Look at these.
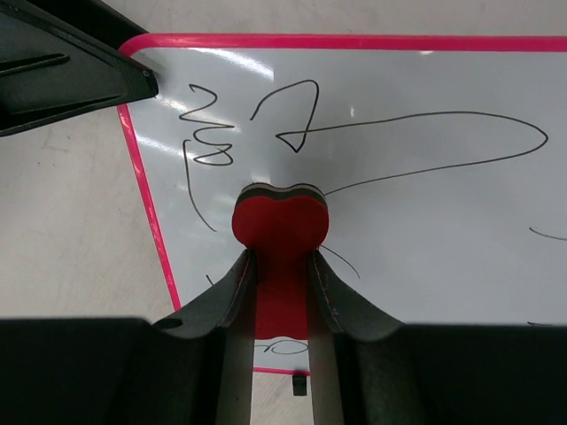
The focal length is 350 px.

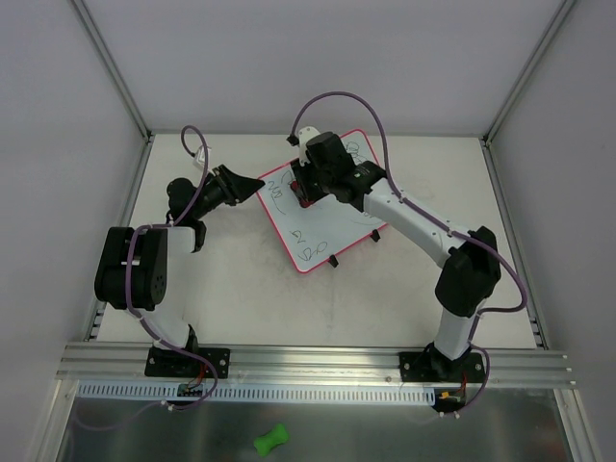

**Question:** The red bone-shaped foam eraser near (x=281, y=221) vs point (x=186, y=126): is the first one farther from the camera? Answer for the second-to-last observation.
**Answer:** No

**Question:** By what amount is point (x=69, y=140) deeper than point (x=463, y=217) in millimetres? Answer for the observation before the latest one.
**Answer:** 151

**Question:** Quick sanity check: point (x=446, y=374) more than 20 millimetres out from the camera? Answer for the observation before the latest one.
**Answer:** Yes

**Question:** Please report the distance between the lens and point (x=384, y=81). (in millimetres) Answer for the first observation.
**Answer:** 168

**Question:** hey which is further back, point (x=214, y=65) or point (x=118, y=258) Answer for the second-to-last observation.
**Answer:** point (x=118, y=258)

